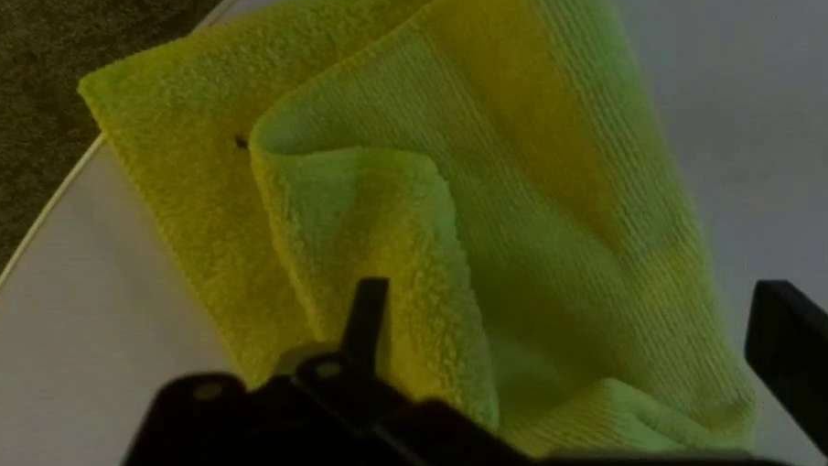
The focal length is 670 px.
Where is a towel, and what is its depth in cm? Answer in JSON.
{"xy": [552, 150], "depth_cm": 18.9}
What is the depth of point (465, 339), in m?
0.19
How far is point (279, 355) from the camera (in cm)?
23.9
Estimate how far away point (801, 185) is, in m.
0.19
